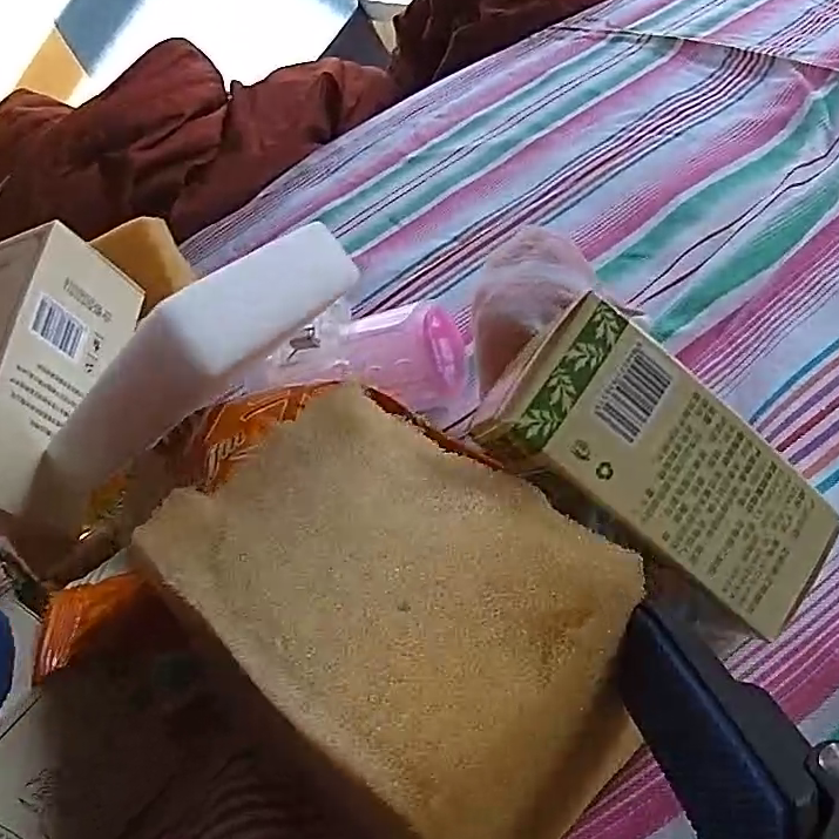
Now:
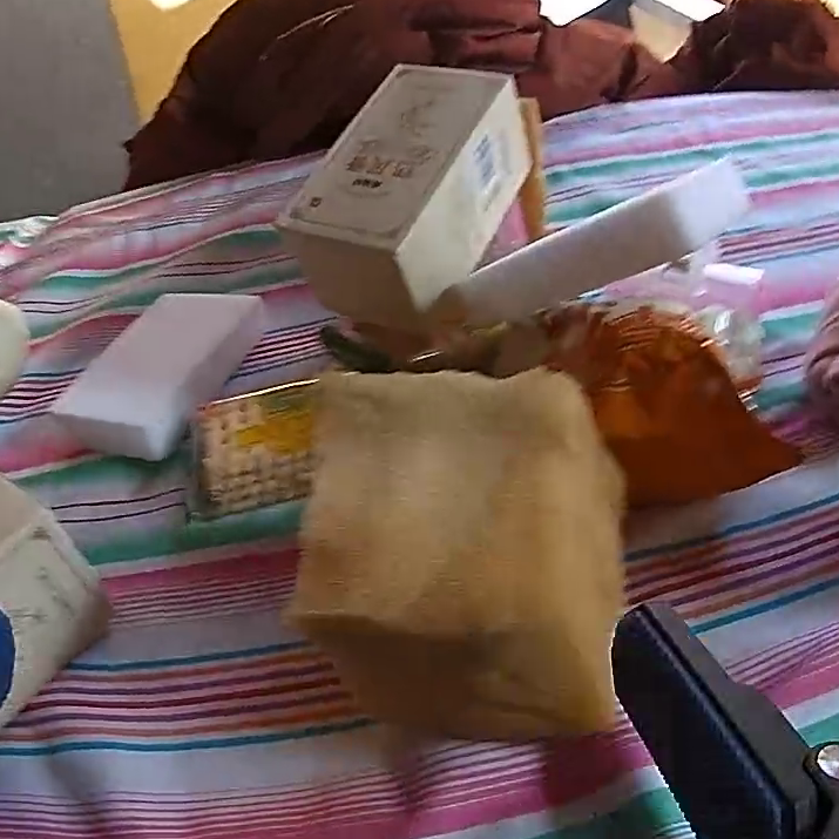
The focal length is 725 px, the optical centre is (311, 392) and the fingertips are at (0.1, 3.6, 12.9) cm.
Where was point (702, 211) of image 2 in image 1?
[224, 321]
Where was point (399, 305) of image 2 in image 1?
[14, 520]
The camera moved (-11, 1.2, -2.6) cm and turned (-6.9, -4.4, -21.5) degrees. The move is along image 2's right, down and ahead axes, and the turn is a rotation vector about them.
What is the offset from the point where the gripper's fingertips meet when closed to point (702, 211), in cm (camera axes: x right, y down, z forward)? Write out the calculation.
Same point in image 1: (224, 321)
Lens distortion: too large to triangulate
Estimated depth: about 17.8 cm
Right of the camera: about 11.0 cm
Down from the camera: about -5.1 cm
Offset = (right, down, depth) - fingertips = (11.0, -5.1, 17.8) - (0.1, 3.6, 12.9) = (10.9, -8.7, 4.9) cm
If I closed now, would that point be between the fingertips? no
